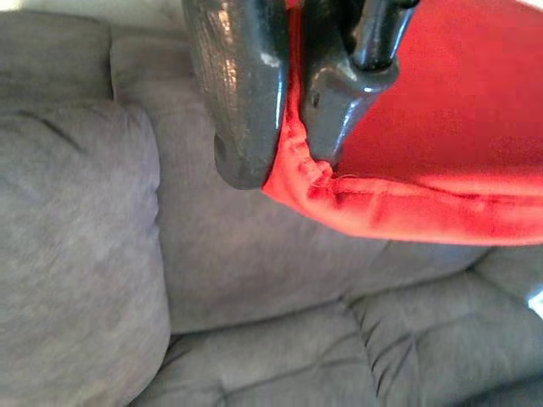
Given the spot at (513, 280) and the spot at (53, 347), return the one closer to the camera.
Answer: The spot at (53, 347)
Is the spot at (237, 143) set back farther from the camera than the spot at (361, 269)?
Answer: No
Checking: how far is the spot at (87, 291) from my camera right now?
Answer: Roughly 342 mm
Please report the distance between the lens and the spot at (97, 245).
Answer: Roughly 311 mm
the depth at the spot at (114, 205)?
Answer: Roughly 306 mm
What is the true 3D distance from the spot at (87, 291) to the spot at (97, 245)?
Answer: Roughly 66 mm
